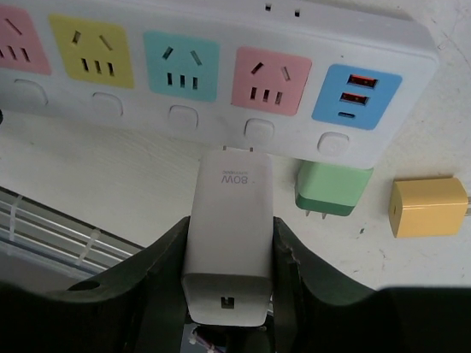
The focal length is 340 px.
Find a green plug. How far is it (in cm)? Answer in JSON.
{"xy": [332, 191], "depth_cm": 21.9}
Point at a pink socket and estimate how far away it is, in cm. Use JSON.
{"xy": [266, 81], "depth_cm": 16.4}
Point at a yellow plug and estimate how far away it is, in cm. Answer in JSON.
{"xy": [427, 207], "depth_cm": 22.5}
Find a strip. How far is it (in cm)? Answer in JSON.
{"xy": [228, 11], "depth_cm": 14.4}
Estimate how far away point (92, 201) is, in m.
0.290
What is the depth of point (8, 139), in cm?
24.7
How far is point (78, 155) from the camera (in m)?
0.252
